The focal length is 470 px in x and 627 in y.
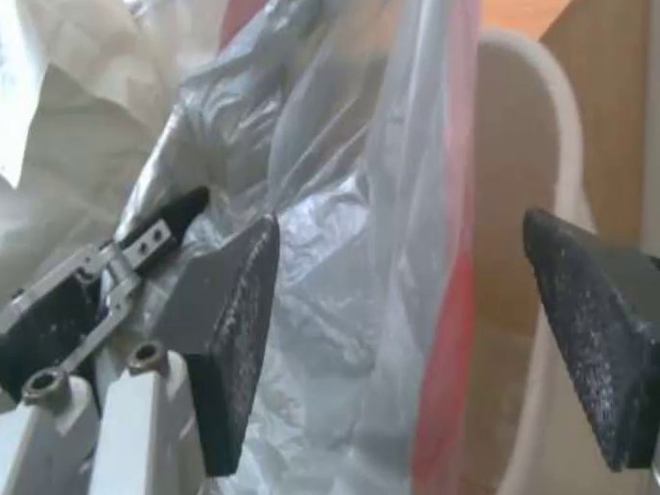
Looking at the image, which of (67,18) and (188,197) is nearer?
(188,197)

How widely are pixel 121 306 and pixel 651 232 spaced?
0.745 m

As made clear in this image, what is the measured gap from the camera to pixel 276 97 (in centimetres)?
21.2

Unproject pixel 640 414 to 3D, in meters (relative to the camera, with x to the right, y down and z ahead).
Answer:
(0.057, 0.023, 0.081)

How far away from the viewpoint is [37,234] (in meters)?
0.385

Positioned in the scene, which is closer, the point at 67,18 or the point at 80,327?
the point at 80,327

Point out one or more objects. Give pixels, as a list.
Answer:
- trash can [529,313]

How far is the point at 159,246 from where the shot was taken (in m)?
0.241

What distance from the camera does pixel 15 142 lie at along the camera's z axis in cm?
33.7

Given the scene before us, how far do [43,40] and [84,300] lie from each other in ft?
0.614

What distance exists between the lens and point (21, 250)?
0.380m

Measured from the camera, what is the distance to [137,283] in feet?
0.781

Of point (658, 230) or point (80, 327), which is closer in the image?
point (80, 327)

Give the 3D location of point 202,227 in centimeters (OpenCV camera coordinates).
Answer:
(-6.6, -0.8, 25.0)

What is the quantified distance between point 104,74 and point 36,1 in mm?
55

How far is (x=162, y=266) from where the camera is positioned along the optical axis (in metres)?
0.248

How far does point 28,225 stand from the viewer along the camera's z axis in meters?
0.379

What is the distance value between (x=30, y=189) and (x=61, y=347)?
20.6cm
